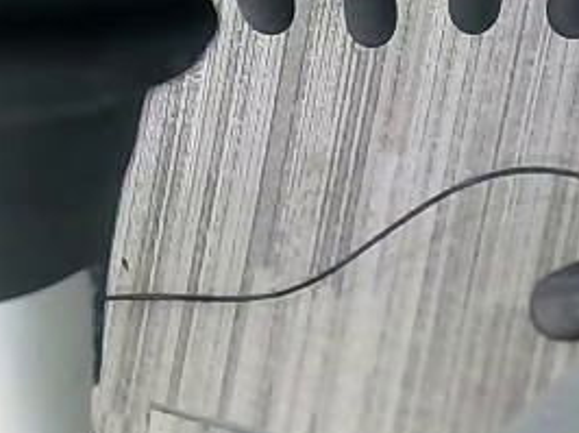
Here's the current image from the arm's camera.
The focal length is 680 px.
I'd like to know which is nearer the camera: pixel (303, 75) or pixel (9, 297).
Pixel (9, 297)

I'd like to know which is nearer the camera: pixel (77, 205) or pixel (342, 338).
Pixel (77, 205)

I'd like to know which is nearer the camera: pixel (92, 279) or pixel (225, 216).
Pixel (92, 279)

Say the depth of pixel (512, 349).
Roughly 59.3 cm

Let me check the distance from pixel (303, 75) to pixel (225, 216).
Roughly 15.4 cm

